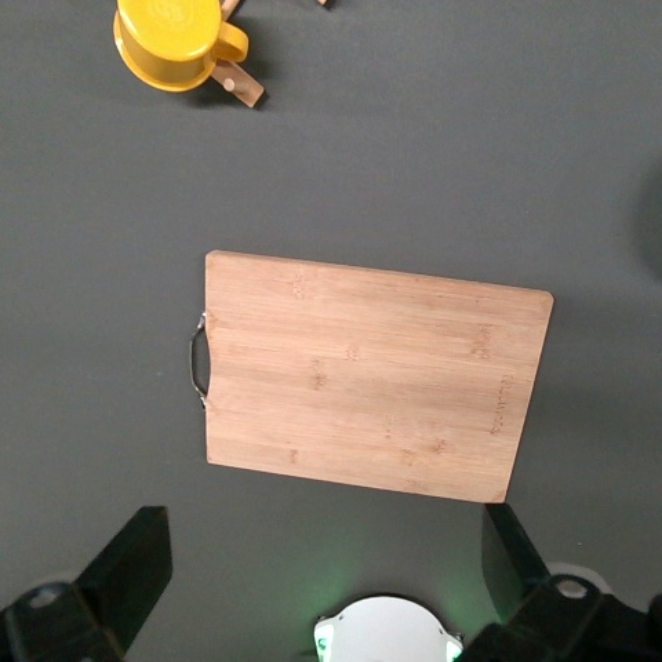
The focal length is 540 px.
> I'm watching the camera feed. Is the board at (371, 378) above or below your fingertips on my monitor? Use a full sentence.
In the camera image, the board at (371, 378) is above the fingertips.
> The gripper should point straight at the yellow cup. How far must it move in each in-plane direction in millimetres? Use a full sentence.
Along its own axes, the gripper should go toward the yellow cup by 119 mm left and 244 mm up.
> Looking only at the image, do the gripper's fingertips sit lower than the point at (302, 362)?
Yes.
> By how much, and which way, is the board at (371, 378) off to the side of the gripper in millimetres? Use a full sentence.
In the left-right direction, the board is displaced from the claw by 20 mm right.
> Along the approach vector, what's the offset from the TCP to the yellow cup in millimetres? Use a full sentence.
The approach depth from the fingertips to the yellow cup is about 217 mm.
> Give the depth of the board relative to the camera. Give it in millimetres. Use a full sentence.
The camera sees the board at a depth of 540 mm.
